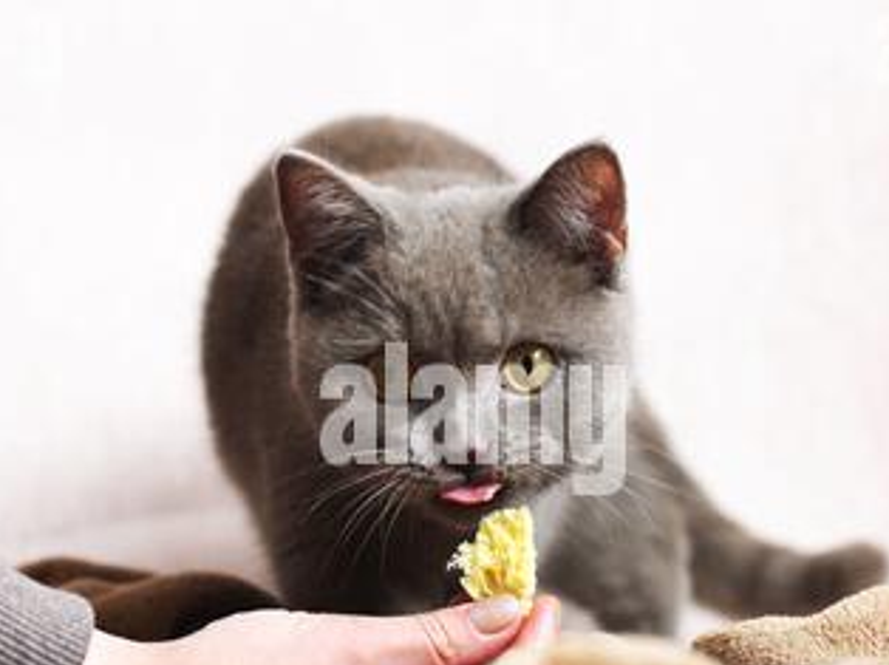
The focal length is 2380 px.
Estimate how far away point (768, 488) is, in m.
1.06
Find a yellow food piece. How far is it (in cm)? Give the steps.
Location: (499, 558)
Edges: (485, 598), (519, 507)
Apparent span = √((519 - 485)² + (598 - 507)²) = 97 px
Real span ≈ 2.9 cm
Depth = focal length × real span / apparent span = 2380 × 2.9 / 97 = 71.2 cm
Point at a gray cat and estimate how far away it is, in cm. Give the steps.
Location: (460, 307)
Edges: (239, 205), (799, 612)
Apparent span = √((799 - 239)² + (612 - 205)²) = 692 px
Real span ≈ 23.8 cm
Depth = focal length × real span / apparent span = 2380 × 23.8 / 692 = 81.9 cm
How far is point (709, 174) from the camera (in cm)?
108.8
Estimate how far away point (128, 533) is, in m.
1.04
